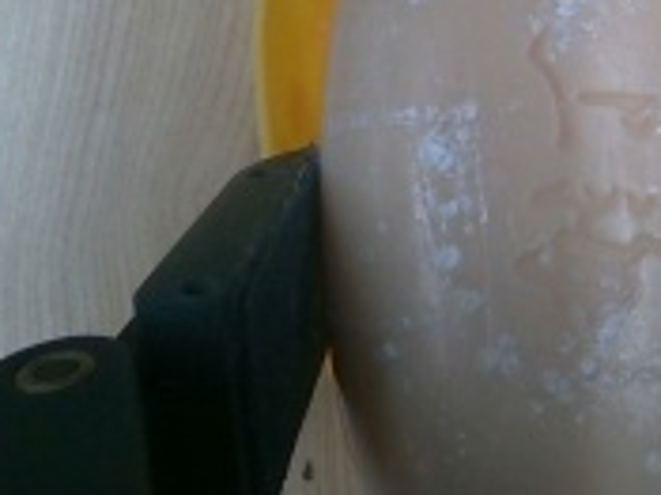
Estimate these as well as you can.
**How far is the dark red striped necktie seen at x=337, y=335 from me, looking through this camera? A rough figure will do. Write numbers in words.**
No dark red striped necktie visible.

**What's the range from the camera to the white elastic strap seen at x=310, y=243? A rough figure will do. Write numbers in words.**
No white elastic strap visible.

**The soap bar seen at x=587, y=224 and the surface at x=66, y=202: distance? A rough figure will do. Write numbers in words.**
Thirteen centimetres.

